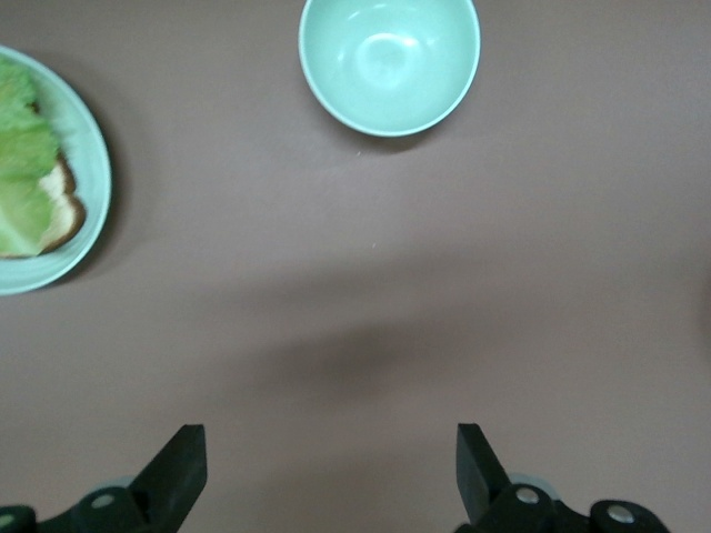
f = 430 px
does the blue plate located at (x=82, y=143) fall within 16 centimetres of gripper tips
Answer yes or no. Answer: No.
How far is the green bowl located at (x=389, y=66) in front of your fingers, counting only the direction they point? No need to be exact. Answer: Close to 22 centimetres.
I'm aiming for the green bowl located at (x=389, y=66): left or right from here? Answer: The green bowl located at (x=389, y=66)? right.
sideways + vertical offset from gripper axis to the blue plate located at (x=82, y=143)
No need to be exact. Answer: To center the blue plate located at (x=82, y=143) on the tool axis, the gripper moves 22 centimetres to the left and 15 centimetres up.
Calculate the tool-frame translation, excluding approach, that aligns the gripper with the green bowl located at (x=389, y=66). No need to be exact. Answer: Move 4 centimetres to the right and 22 centimetres up.
